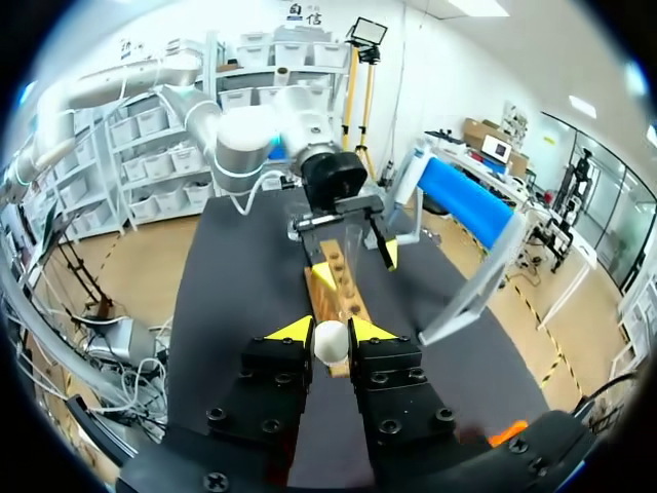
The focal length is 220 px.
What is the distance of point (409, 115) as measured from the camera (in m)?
2.345

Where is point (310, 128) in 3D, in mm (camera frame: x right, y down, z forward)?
(-36, -178, 313)

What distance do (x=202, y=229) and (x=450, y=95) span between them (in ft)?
10.875

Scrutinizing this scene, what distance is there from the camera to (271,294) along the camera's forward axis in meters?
0.426

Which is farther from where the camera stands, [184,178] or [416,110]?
[416,110]

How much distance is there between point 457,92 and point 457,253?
236.0cm

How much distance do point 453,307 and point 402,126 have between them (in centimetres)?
275.0

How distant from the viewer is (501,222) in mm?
237

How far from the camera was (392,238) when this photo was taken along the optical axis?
0.302 meters

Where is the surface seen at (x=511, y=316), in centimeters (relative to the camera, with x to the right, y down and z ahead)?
(141.4, 60.6, 119.7)

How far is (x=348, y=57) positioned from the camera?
1.361m

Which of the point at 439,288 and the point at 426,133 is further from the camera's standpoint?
the point at 426,133

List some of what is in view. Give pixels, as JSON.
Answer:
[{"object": "white stopper", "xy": [332, 344]}]

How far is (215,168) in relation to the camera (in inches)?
14.00

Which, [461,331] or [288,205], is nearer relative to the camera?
[461,331]

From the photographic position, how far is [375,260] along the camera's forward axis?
0.529 meters

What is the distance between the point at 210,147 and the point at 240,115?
117 mm

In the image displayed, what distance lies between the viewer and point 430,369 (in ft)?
1.007
